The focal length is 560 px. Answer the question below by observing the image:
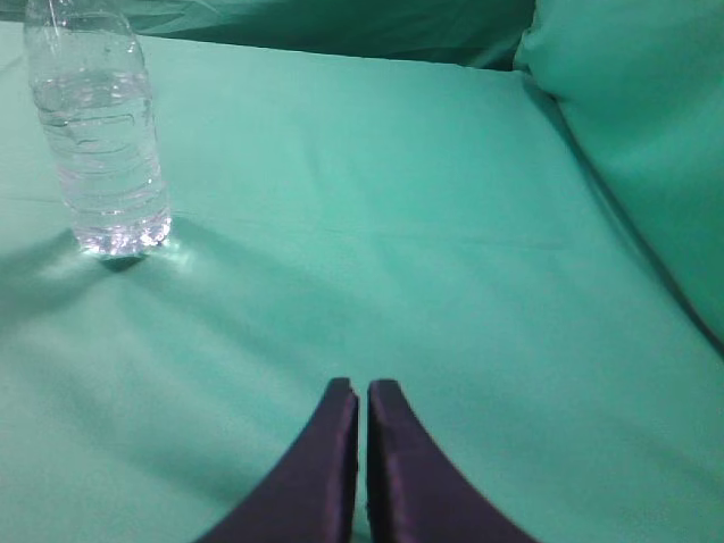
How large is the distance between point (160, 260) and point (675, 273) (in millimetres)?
318

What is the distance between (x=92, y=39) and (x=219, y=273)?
0.466ft

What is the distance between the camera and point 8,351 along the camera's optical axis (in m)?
0.289

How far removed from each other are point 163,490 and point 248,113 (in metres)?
0.361

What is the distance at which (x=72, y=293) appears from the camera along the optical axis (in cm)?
32.1

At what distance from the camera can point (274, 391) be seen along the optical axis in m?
0.279

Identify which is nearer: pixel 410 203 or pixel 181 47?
pixel 410 203

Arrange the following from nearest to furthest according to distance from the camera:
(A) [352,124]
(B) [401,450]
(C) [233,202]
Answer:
(B) [401,450] < (C) [233,202] < (A) [352,124]

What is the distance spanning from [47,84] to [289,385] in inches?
7.49

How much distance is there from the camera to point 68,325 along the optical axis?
11.96 inches

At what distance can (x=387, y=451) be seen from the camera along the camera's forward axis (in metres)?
0.087

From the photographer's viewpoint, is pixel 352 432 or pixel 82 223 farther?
pixel 82 223

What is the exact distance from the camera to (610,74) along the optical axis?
41.4cm

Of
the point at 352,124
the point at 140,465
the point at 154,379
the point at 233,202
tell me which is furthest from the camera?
the point at 352,124

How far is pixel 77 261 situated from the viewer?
1.120 feet

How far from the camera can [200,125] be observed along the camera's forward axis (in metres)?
0.485

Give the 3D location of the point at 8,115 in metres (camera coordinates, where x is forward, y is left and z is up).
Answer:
(0.467, 0.296, 0.131)

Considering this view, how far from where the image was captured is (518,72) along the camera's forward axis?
0.623m

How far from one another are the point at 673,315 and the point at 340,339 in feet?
0.656

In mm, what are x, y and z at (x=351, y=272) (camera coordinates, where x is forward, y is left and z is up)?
(351, 6, 0)

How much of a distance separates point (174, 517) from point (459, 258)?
0.732 feet

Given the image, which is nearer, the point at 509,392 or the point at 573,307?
the point at 509,392

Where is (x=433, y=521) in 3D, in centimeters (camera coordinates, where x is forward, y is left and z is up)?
(6.9, -0.9, -3.0)
